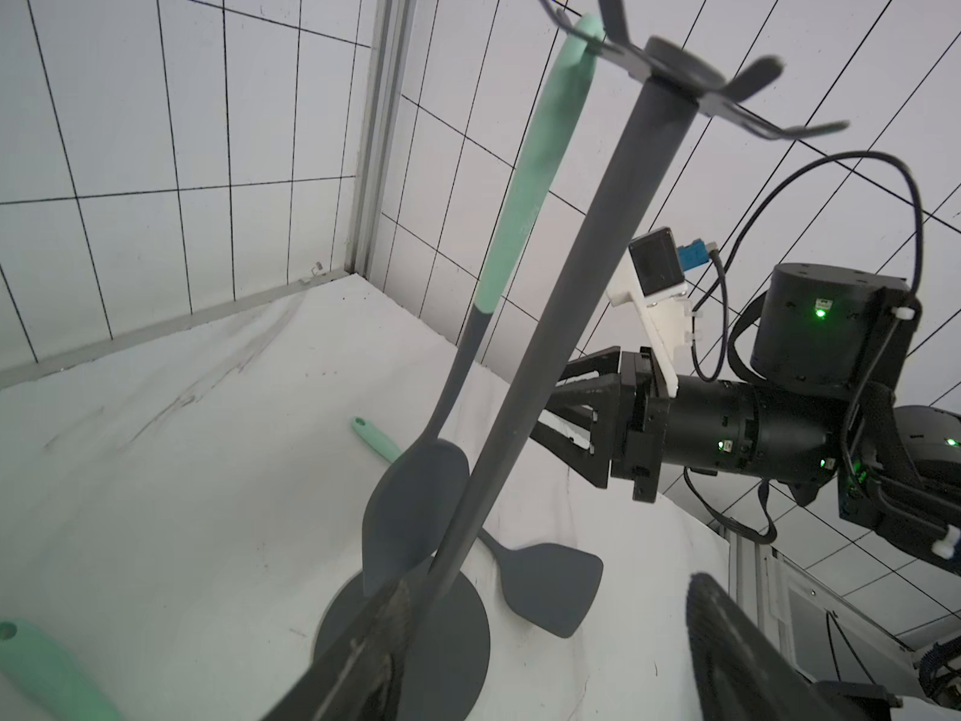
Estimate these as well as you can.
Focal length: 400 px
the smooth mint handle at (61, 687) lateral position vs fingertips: left 28.9 centimetres
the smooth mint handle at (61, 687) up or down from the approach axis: down
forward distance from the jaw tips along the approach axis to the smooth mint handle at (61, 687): 7.3 centimetres
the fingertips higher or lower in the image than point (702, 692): higher
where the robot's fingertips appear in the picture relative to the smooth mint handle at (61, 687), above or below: above
